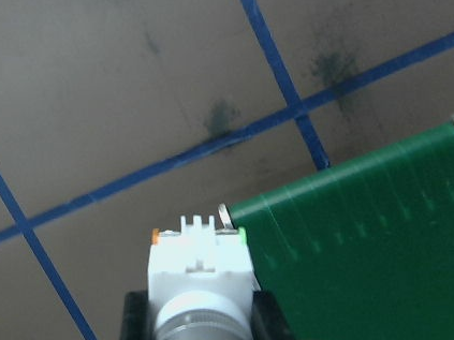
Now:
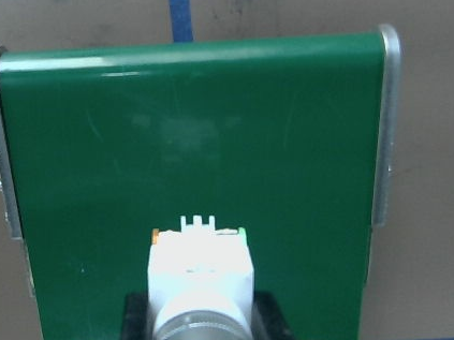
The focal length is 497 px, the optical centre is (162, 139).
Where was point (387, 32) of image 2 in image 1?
out of view
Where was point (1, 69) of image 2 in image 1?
[233, 220]
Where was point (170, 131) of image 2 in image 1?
[345, 222]
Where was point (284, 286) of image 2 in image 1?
[452, 293]
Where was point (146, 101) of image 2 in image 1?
[325, 210]
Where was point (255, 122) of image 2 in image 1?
[397, 200]
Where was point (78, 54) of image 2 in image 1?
[274, 196]
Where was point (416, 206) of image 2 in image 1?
out of view
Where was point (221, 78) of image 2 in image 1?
[366, 183]
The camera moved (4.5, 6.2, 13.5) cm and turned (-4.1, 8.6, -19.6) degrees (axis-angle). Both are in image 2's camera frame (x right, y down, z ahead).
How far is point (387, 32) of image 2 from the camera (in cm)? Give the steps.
In image 1: out of view, so can't triangulate
Depth by eye ≈ 19.0 cm
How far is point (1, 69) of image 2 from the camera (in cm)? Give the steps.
In image 1: (233, 220)
Lens distortion: small
Corrected for the turn = (233, 220) rotated by (4.1, -8.6, 19.6) degrees = (134, 190)
Parallax in x = 134 - 1 = 133 px
Pixels from centre = 134 - 162 = -28 px
Depth = (focal length · move right - pixels from centre · move ahead) / parallax = (497 · 4.5 - (-28) · 13.5) / 133 = (2236.5 - (-378)) / 133 = 2614.5 / 133 = 19.7 cm
